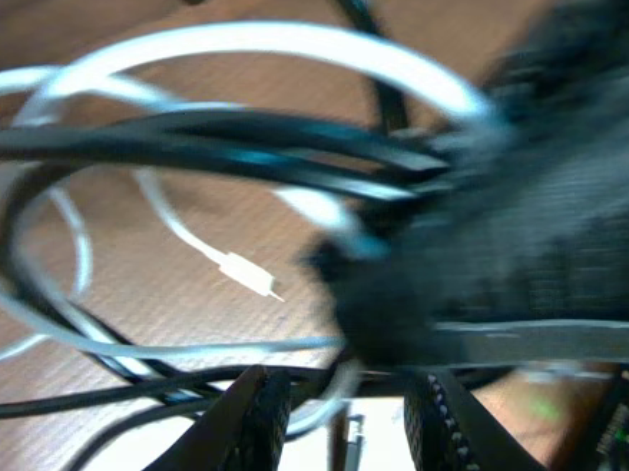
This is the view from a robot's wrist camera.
The point at (46, 36) appears at a camera distance of 219 millimeters.
The direct distance between the point at (363, 258) and the point at (333, 219) works out to 7 millimeters.
Of the point at (363, 258) and the point at (178, 420), the one in front from the camera's view is the point at (363, 258).
